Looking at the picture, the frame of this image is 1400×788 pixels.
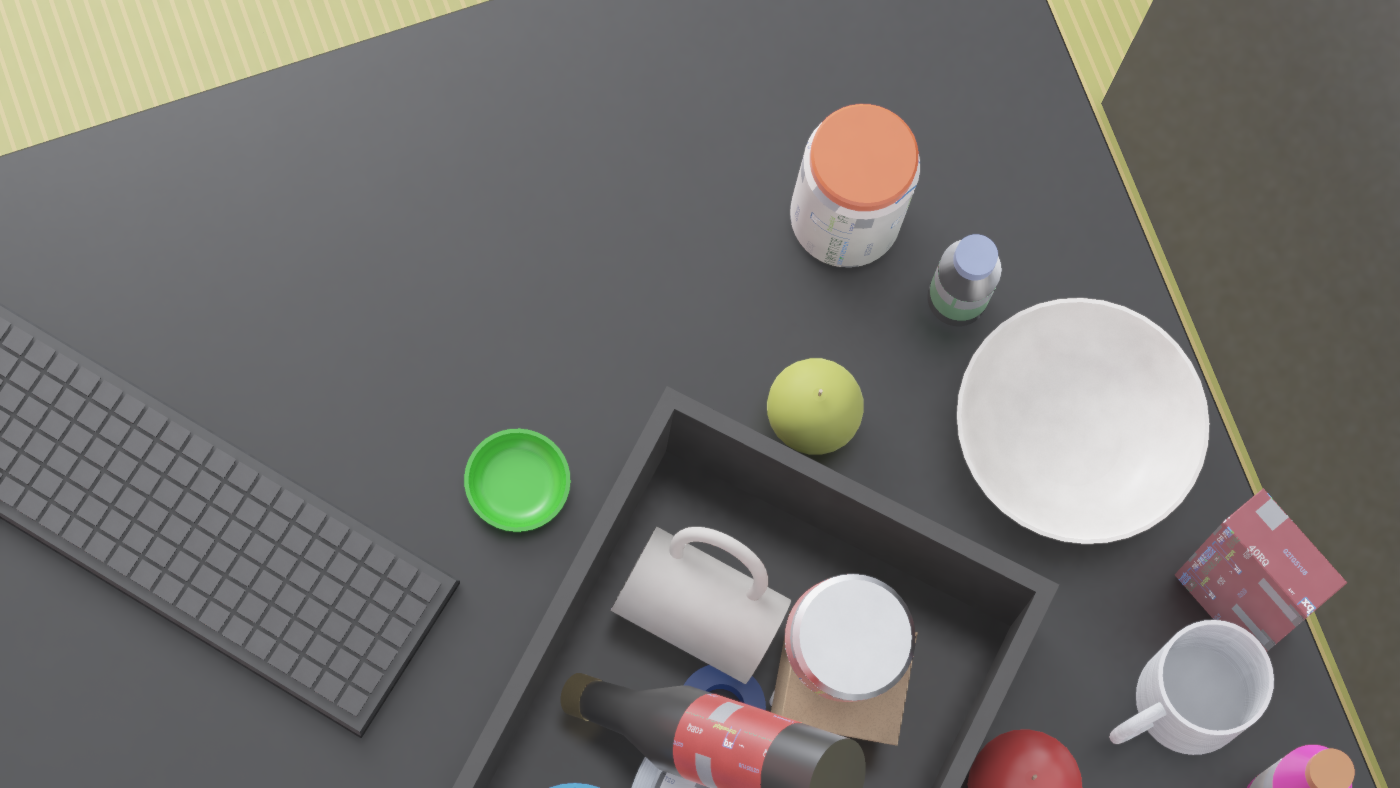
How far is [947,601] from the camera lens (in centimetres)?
237.5

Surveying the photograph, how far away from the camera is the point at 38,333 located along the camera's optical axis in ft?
7.798

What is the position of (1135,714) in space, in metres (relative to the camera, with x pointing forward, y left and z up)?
(2.365, -0.309, -0.228)

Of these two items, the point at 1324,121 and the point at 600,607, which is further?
the point at 1324,121

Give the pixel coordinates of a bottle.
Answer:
[717, 737]

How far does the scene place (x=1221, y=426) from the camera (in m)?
2.426

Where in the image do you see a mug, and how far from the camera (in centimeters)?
(1201, 689), 236.8 centimeters

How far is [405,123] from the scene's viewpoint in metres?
2.450

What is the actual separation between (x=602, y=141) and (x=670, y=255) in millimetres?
101

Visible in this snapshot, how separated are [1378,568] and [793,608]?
932mm

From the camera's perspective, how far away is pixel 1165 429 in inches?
94.65

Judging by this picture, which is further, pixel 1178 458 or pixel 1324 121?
pixel 1324 121

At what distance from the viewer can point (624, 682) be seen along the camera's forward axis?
7.697ft

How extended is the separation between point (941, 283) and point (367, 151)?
0.433 meters

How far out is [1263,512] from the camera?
2.237m

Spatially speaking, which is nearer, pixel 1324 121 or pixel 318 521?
pixel 318 521

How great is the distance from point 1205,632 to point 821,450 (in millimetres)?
298

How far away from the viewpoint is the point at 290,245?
7.940 feet

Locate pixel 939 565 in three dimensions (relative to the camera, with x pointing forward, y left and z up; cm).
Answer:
(231.8, -16.7, -11.9)
